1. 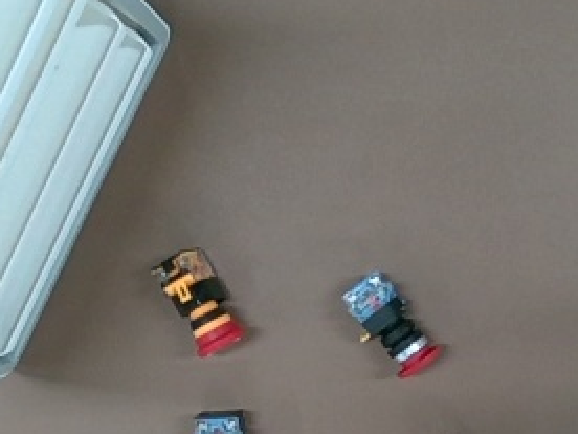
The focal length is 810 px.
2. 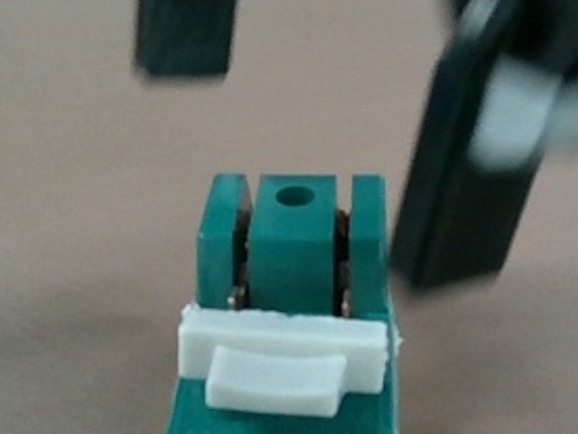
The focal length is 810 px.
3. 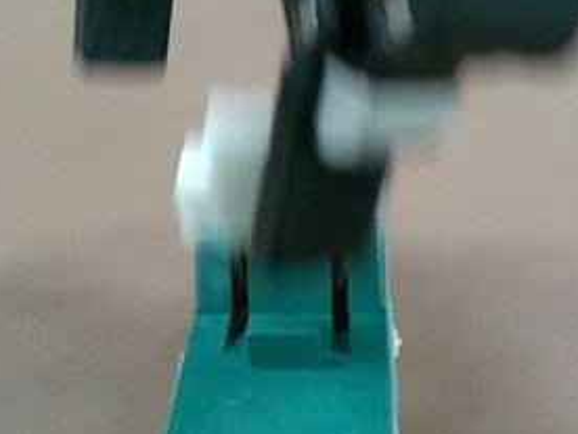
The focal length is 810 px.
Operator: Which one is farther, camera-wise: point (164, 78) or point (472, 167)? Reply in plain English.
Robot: It's point (164, 78).
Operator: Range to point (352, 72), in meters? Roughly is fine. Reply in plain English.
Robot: Depth: 0.13 meters.
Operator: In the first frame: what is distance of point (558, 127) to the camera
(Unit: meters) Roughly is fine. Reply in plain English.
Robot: Approximately 0.60 meters.
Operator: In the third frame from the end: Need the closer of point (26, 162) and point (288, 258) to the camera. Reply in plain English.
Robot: Point (26, 162) is closest.
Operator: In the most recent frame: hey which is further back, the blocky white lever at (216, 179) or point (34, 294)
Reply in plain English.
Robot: Looks like point (34, 294).
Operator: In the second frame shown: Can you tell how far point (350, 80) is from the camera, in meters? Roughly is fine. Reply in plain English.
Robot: That's 0.36 meters.
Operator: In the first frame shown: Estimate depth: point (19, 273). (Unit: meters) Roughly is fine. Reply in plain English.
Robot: The depth is 0.57 meters.
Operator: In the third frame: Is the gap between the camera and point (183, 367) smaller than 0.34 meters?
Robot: Yes
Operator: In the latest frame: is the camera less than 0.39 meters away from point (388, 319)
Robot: Yes
